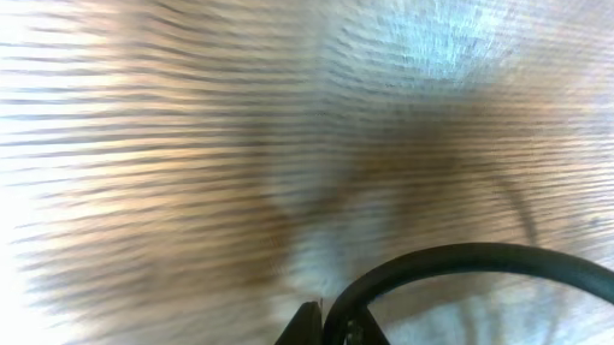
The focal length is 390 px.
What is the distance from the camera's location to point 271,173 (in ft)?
0.307

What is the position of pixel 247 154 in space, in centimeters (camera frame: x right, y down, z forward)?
(-1.3, -0.4, 8.9)

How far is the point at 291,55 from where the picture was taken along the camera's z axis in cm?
8.6

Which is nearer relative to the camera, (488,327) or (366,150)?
(366,150)

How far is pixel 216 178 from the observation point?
8.8 centimetres

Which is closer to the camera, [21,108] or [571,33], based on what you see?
[21,108]

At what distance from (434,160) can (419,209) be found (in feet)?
0.053

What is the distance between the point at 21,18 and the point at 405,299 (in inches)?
4.86

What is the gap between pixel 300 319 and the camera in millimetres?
81

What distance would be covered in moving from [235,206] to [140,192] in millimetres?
20

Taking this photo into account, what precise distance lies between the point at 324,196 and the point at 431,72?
4.4 cm

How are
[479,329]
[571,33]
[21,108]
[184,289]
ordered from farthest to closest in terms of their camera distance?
[479,329] > [571,33] > [184,289] > [21,108]

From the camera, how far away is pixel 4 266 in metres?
0.077

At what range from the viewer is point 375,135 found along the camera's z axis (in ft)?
0.336

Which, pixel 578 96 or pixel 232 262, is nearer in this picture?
pixel 232 262

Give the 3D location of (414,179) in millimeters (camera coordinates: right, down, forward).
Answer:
(32, 2, 114)

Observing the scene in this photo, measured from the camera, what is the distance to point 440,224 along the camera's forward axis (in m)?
0.126

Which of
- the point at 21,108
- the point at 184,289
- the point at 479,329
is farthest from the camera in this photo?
the point at 479,329

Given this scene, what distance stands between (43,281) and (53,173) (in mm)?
23

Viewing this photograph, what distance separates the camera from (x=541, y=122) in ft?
0.429

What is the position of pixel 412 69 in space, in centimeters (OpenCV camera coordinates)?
(2.7, -2.7, 10.0)

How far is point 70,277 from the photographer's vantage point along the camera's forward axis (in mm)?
82

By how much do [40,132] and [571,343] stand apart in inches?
10.99
